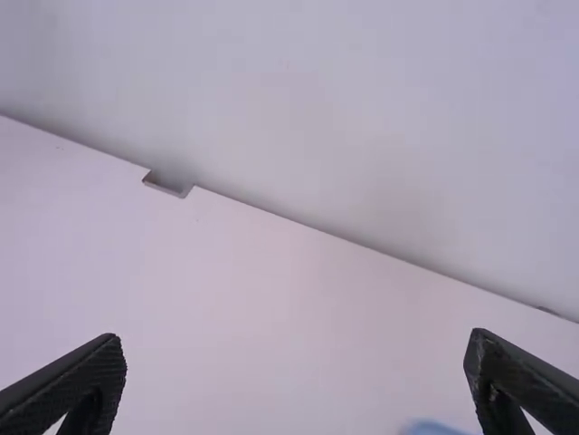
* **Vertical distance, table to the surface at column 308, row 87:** 0.18 meters
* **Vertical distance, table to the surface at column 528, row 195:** 0.15 meters
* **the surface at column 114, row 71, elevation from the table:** 0.12 meters
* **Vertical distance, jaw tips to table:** 0.27 meters
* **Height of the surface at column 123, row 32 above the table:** 0.17 meters
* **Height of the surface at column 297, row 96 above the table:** 0.17 meters
